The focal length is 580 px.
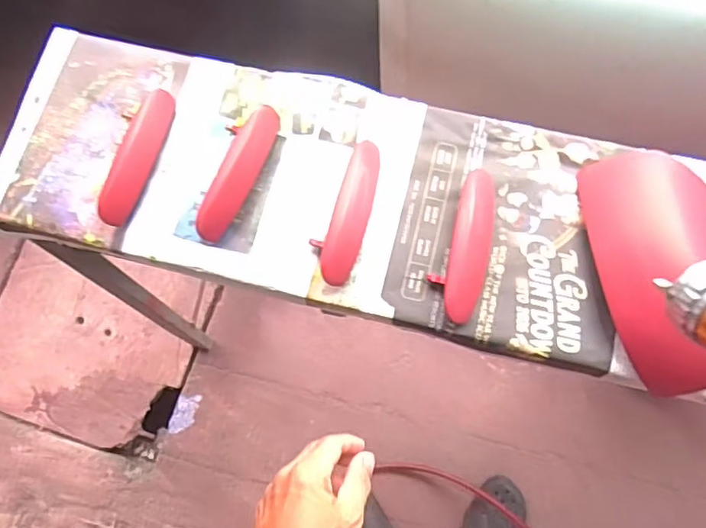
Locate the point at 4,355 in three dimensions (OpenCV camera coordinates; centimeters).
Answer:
(-80.4, 21.1, 133.9)

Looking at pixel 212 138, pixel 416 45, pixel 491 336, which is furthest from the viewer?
pixel 416 45

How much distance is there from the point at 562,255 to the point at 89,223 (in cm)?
51.8

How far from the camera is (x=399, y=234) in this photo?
62.7 centimetres

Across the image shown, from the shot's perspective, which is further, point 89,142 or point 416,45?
point 416,45

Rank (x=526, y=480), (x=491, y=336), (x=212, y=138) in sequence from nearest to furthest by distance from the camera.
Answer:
(x=491, y=336) < (x=212, y=138) < (x=526, y=480)

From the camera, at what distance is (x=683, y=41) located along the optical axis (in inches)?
31.53

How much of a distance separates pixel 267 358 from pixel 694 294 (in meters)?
1.085

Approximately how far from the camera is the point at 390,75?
112.2 centimetres

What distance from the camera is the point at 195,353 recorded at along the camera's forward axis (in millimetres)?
1300

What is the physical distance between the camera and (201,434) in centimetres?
124.8

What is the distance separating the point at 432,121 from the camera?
2.172 ft

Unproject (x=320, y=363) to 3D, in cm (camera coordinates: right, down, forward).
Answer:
(-7.2, 22.1, 128.4)

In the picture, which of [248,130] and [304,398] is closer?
[248,130]

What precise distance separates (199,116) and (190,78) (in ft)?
0.179

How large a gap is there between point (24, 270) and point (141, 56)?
0.891m

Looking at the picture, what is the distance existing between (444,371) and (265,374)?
1.295ft

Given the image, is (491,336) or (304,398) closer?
(491,336)

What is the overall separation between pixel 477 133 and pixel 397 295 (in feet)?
0.686

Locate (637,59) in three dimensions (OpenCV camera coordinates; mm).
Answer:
(428, -308, 871)

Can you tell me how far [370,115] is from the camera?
667mm

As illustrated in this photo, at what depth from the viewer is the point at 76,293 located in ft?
4.448

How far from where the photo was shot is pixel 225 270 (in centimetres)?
62.6
